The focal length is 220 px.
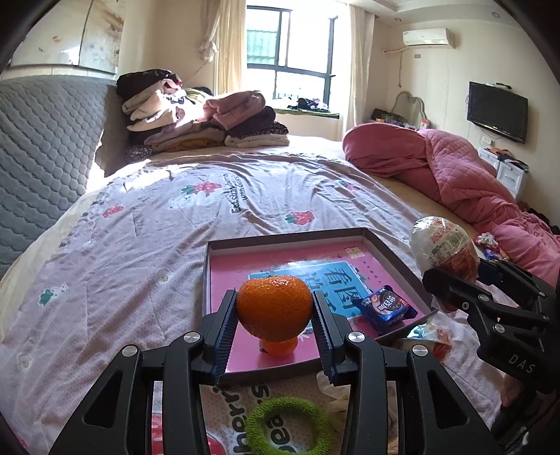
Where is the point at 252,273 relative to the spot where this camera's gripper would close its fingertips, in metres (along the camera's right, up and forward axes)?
(-0.037, -0.016, 0.198)

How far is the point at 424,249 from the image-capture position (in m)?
0.128

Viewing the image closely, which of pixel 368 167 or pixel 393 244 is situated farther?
pixel 368 167

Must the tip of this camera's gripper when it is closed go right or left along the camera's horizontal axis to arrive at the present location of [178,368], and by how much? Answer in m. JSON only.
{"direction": "left", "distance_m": 0.033}

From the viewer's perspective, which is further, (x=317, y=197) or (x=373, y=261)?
(x=317, y=197)

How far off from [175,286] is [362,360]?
28.8cm

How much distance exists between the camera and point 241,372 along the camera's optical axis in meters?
0.168

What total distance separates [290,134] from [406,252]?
2773 mm

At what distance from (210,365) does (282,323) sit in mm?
42

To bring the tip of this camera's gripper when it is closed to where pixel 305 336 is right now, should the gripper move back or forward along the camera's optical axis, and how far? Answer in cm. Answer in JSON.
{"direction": "forward", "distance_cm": 10.6}

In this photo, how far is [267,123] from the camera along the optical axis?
44.04 inches

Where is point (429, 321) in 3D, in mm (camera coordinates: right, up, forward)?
(214, -114, 232)

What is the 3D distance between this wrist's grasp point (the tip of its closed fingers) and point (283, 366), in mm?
93

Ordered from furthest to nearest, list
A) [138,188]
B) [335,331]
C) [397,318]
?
1. [138,188]
2. [397,318]
3. [335,331]

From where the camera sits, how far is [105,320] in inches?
8.22

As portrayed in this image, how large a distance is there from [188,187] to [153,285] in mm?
380

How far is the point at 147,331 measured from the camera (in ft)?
0.714

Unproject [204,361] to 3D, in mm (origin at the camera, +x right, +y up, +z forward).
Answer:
(-27, -46, 69)

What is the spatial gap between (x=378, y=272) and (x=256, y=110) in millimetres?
1096

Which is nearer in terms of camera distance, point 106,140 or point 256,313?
point 256,313

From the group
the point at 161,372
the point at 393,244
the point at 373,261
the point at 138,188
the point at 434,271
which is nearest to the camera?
the point at 161,372

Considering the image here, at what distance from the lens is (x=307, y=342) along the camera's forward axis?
0.229 meters

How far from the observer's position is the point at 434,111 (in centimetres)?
184.9

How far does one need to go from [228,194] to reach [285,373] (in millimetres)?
468

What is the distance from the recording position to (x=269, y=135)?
1158 millimetres

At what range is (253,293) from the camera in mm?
104

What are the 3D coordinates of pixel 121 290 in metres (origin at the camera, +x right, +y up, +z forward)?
(-0.234, -0.076, 0.259)
